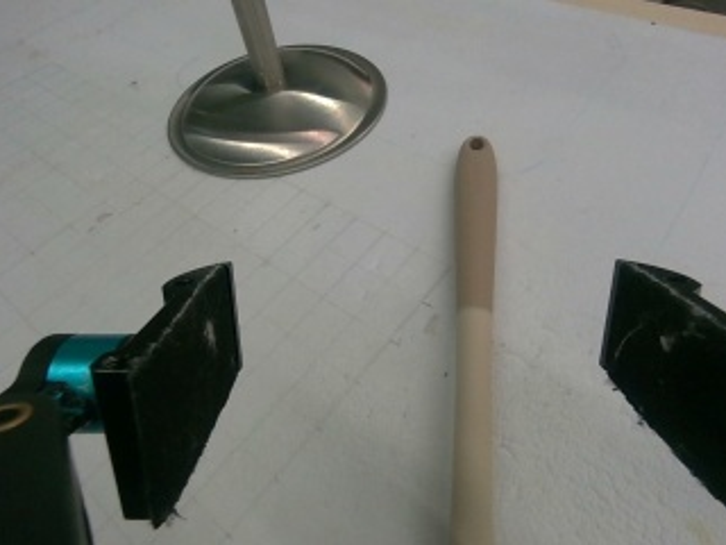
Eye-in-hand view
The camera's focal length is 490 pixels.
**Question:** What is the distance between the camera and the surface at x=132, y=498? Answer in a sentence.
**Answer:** Its depth is about 6.4 cm.

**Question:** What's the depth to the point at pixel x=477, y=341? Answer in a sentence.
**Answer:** It's 18.7 cm away.

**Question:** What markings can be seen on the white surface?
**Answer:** It has faint crisscrossing lines, along with some small scuffs and specks.

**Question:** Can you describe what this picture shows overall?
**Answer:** Two dark gripper fingers reach in from the left and right over a whitish, slightly worn surface. Between them is a long handle in two shades of beige with a hole near its end. Farther back is a shiny round metal base with a post rising out of view.

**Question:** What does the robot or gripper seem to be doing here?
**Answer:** It seems to be lining up its open fingers around a long, slim handle, perhaps to grasp it.

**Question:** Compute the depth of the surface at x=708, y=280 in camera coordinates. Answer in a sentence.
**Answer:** I'd estimate 21.1 cm.

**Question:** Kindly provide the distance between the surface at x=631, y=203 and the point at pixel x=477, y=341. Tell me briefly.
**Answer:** Approximately 12.3 cm.

